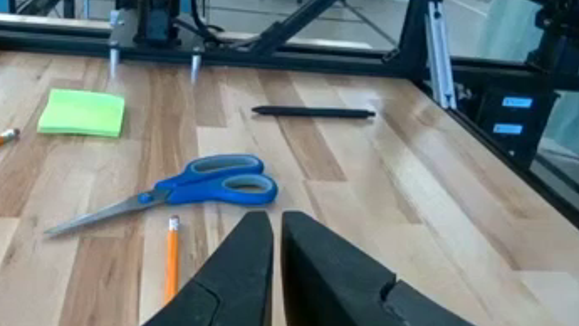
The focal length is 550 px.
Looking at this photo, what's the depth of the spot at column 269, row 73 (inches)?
29.2 inches, roughly.
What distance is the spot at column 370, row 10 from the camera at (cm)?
491.0 centimeters or so.
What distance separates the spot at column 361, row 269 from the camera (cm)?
About 8.0 centimeters from the camera.
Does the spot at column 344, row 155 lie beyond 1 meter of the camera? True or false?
False.
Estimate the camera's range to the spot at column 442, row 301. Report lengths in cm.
The spot at column 442, row 301 sits about 36.8 centimeters away.
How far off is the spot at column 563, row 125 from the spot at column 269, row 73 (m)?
Straight line: 2.526 meters.
